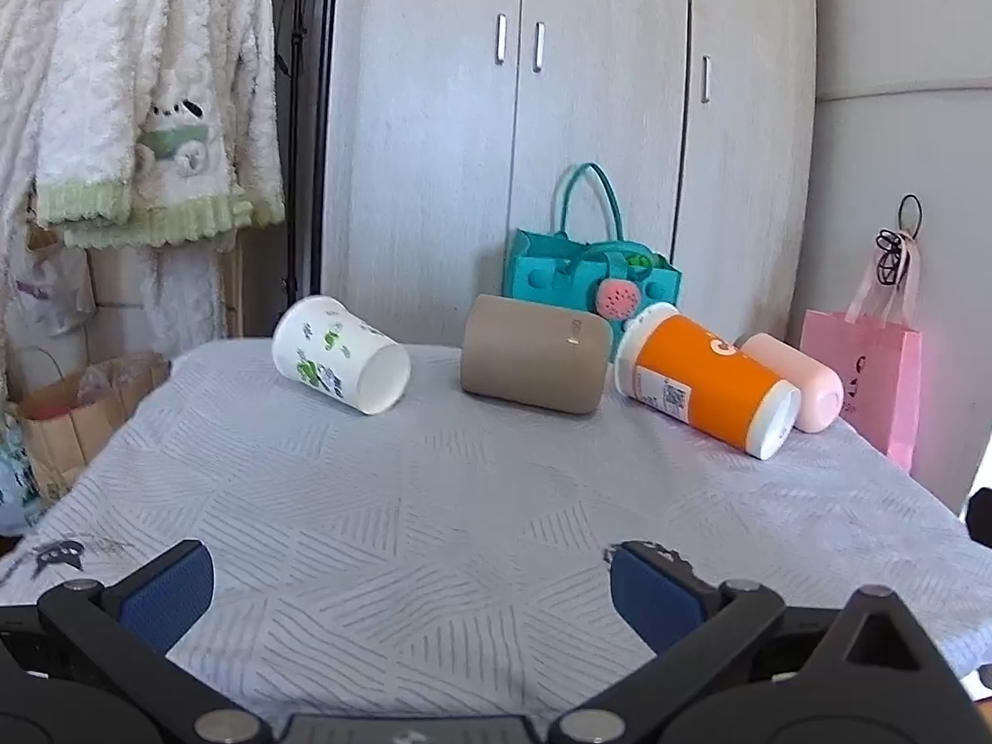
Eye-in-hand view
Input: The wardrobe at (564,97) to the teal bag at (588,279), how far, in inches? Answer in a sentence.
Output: The vector from the wardrobe at (564,97) to the teal bag at (588,279) has a length of 14.8 in.
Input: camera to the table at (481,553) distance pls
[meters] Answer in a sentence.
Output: The estimated depth of the table at (481,553) from the camera is 0.286 m.
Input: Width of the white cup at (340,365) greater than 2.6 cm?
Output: Yes.
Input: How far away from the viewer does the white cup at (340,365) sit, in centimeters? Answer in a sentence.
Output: The camera sees the white cup at (340,365) at a depth of 41.5 cm.
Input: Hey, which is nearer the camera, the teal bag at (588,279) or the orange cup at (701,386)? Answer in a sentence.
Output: When the teal bag at (588,279) and the orange cup at (701,386) are compared by distance to the camera, the closer is the orange cup.
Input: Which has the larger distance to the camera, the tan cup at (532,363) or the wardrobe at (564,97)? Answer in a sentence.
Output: Between the tan cup at (532,363) and the wardrobe at (564,97), the one lying at greater depth is the wardrobe.
